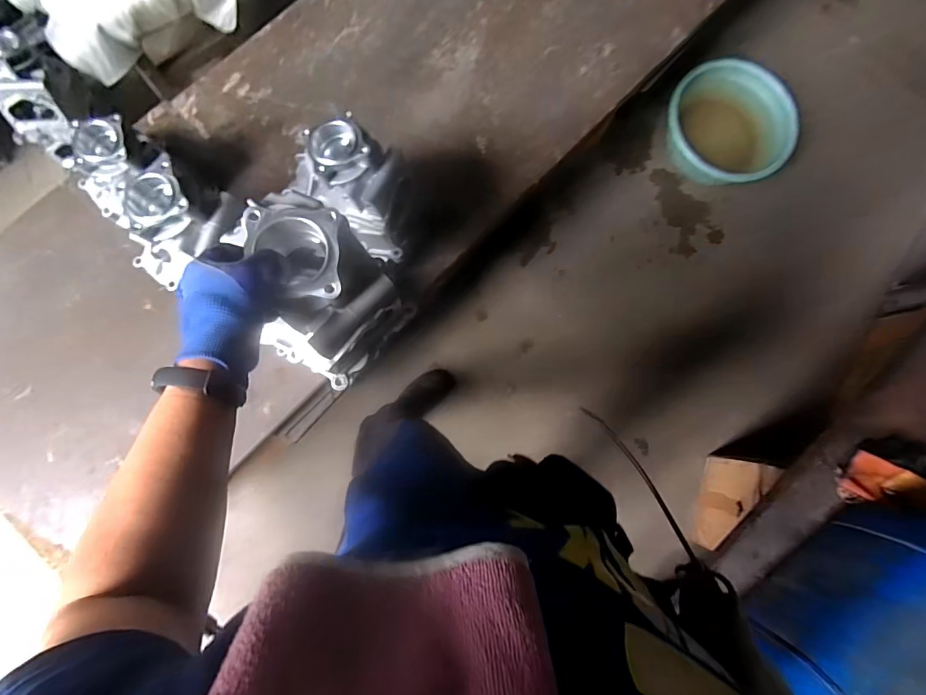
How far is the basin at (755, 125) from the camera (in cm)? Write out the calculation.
Opposite edges: (666, 120), (800, 120)
Physical size ≈ 40.2 cm
Size in the image = 800 − 666 = 134 px
Focal length ≈ 450 px
Distance from the camera = focal length × physical size ÷ size in the image = 450 × 40.2 ÷ 134 = 135.0 cm
